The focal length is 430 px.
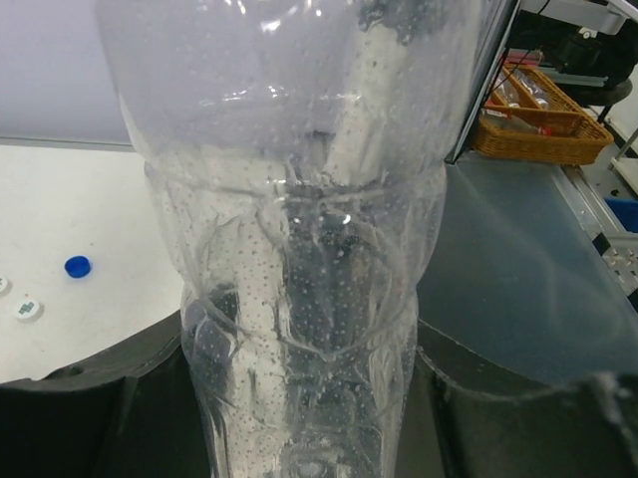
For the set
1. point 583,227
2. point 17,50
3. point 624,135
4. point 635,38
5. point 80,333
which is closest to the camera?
point 80,333

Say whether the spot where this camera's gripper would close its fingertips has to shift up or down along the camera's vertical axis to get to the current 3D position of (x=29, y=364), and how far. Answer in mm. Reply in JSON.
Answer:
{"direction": "down", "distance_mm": 128}

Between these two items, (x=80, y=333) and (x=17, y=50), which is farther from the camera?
(x=17, y=50)

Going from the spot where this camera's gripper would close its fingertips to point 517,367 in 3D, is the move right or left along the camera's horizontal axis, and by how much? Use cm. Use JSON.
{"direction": "right", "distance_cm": 27.0}

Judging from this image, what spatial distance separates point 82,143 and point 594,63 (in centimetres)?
137.2

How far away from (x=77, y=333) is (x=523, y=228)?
713 millimetres

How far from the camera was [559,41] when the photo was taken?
1.231 m

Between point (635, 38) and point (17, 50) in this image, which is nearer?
point (17, 50)

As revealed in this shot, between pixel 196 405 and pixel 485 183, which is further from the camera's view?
pixel 485 183

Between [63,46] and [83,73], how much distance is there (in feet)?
0.159

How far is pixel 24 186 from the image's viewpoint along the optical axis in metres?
0.680

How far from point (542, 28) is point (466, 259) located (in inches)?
35.23

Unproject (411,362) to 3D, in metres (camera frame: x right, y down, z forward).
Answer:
(0.018, 0.025, 0.085)

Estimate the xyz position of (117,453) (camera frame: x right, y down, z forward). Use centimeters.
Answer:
(-2.9, 3.0, 6.0)

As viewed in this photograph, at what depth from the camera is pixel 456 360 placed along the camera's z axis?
0.083m

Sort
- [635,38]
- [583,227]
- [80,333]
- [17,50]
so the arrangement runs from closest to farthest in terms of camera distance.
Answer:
[80,333] < [17,50] < [583,227] < [635,38]

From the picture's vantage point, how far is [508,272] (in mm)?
683

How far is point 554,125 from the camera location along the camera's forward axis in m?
0.954

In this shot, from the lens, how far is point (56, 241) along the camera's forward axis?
2.020ft

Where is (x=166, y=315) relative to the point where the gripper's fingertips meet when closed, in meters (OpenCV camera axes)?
(-0.192, 0.081, 0.409)

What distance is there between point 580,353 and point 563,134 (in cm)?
56.0

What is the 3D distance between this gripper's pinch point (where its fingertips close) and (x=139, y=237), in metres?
0.557

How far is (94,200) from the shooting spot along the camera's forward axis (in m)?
0.679

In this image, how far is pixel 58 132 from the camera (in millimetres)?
817

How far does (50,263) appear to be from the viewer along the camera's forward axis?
590mm

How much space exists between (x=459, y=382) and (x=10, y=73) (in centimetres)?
91.1

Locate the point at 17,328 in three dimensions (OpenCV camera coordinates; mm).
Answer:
(-370, 109, 521)
